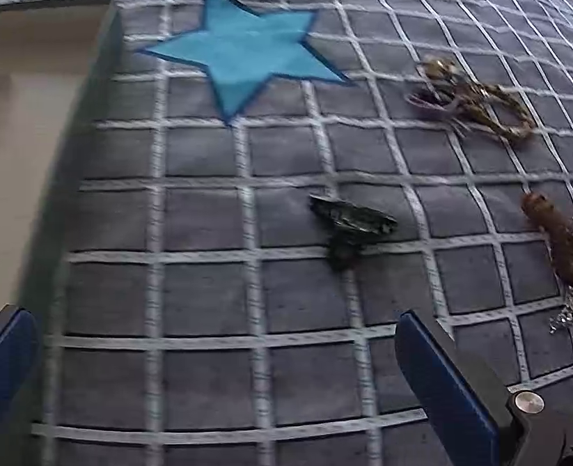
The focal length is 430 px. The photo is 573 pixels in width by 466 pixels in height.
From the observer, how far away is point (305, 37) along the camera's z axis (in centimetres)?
26.8

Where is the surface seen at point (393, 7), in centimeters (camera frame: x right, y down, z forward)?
(9.2, -17.6, 30.4)

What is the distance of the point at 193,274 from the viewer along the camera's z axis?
18.3cm

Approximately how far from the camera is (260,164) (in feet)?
0.702

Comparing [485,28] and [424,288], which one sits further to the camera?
[485,28]

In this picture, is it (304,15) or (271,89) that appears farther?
(304,15)

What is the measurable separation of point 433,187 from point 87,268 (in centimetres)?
17.8

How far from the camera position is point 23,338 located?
0.294 feet

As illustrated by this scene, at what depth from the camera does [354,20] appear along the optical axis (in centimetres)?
28.6

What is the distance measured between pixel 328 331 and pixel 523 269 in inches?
4.57

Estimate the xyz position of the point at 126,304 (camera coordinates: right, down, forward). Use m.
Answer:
(-0.066, 0.031, 0.171)

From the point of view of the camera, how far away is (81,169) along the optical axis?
0.614ft

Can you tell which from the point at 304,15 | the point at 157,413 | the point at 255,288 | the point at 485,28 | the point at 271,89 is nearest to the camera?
the point at 157,413

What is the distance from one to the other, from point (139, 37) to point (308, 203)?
16.0 cm

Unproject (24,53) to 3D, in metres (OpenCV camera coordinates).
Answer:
(-0.168, -0.115, 0.222)

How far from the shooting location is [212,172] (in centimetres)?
20.8

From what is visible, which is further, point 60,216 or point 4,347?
point 60,216

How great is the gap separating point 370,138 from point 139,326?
0.154 meters

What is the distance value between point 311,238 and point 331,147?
55 millimetres

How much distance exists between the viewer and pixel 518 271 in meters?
0.207

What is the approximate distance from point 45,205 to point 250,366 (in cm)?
10.4

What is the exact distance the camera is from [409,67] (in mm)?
268

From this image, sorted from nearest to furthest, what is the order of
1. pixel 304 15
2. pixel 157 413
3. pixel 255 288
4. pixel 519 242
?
pixel 157 413, pixel 255 288, pixel 519 242, pixel 304 15
